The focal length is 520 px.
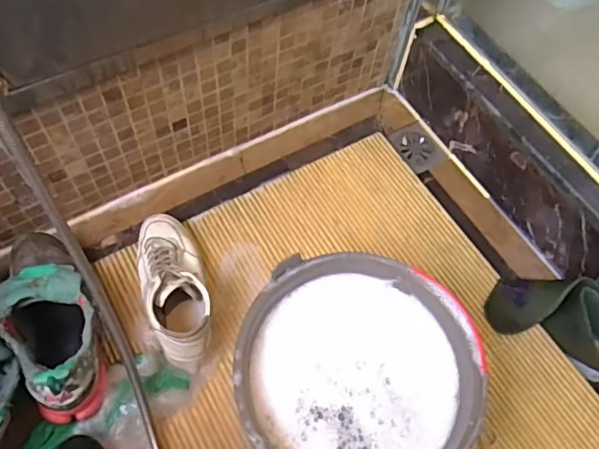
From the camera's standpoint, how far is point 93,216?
0.89m

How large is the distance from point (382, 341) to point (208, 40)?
476 millimetres

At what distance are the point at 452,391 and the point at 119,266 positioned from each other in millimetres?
532

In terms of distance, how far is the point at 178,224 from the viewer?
84.4 centimetres

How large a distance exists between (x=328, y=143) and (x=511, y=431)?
576 millimetres

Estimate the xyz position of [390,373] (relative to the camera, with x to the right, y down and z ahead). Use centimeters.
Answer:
(11.0, 18.0, 63.4)

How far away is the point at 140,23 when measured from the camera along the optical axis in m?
0.65

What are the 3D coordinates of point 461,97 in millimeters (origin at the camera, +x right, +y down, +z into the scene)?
(283, -223, 923)

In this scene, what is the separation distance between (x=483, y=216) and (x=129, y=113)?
62.3 centimetres

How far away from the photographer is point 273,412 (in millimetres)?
594

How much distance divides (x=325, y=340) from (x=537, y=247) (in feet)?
1.53

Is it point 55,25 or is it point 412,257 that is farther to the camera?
point 412,257

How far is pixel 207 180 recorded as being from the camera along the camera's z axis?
94.9 centimetres

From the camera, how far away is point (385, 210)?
923mm

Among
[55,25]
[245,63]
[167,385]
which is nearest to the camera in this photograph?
[55,25]

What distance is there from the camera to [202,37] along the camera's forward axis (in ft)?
2.38

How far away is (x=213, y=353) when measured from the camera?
753mm

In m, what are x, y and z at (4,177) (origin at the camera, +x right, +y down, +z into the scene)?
(-0.423, -0.068, 0.739)

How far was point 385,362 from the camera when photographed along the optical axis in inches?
25.18

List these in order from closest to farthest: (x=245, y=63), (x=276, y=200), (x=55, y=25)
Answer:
1. (x=55, y=25)
2. (x=245, y=63)
3. (x=276, y=200)

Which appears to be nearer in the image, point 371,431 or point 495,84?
point 371,431

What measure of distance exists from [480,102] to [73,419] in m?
0.79

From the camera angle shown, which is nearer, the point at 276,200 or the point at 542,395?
the point at 542,395
